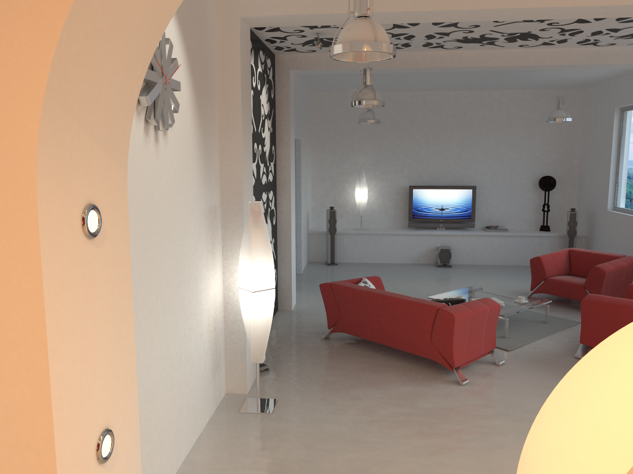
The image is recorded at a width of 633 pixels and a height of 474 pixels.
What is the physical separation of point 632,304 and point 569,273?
9.92 feet

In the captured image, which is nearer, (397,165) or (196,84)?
(196,84)

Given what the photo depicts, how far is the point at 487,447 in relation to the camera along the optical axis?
4.08 meters

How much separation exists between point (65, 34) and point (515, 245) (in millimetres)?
10701

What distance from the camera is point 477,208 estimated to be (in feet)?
37.8

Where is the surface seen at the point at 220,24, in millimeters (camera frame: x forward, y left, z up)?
(4563, 795, 1767)

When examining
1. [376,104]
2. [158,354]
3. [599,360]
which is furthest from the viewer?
[376,104]

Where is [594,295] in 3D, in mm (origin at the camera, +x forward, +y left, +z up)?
(5817, -2955, -626)

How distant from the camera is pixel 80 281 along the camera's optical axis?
1.54m

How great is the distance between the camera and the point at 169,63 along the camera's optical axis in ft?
11.0

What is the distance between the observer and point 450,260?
10795mm

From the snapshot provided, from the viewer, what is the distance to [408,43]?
659 cm

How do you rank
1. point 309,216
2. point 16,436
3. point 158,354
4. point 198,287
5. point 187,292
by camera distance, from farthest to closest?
point 309,216, point 198,287, point 187,292, point 158,354, point 16,436

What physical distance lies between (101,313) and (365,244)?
9727mm

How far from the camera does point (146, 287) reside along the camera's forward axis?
322cm

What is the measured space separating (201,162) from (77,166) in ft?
9.00

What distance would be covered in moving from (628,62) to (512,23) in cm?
229

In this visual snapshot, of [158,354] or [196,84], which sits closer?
[158,354]

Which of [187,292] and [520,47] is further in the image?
[520,47]

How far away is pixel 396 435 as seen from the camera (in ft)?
13.9

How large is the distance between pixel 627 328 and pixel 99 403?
1.64 metres

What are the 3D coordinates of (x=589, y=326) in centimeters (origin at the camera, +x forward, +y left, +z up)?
(584, -291, -95)

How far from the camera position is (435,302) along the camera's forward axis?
5.37m
